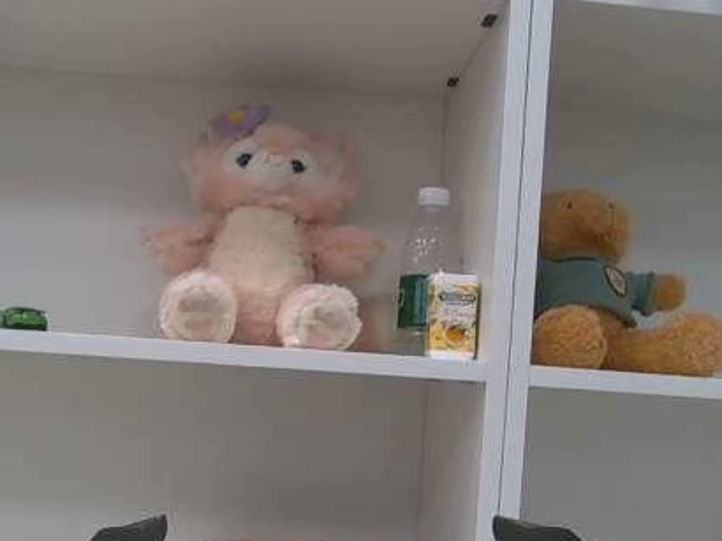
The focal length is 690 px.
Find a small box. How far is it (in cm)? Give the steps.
Pixel: (453, 291)
Edge pixels: (452, 359), (454, 274)
Apparent size = √((454 - 452)² + (359 - 274)²) = 85 px
Physical size ≈ 7.8 cm
Distance from the camera = focal length × physical size / apparent size = 690 × 7.8 / 85 = 63.3 cm
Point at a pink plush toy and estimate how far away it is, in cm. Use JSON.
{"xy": [273, 185], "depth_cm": 71.2}
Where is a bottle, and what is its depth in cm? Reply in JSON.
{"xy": [430, 251], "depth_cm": 70.5}
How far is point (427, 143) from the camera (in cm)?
84.0
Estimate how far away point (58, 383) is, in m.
0.830
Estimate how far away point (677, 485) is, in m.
0.853
